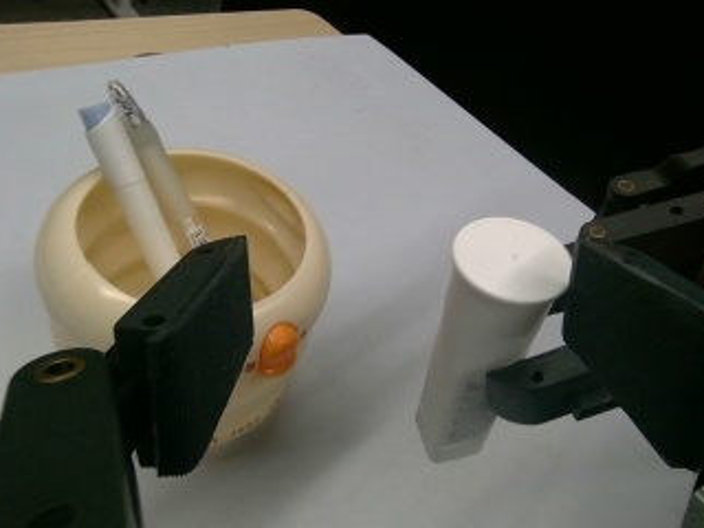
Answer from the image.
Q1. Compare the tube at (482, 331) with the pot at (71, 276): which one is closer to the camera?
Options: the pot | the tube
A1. the tube

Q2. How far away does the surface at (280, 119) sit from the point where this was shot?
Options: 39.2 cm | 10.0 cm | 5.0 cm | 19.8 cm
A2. 39.2 cm

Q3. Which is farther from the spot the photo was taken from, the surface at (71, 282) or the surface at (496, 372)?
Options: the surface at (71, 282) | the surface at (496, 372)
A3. the surface at (71, 282)

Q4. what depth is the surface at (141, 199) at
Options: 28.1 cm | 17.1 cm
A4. 17.1 cm

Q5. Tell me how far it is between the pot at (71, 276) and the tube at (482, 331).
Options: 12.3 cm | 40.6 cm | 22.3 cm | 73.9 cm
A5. 12.3 cm

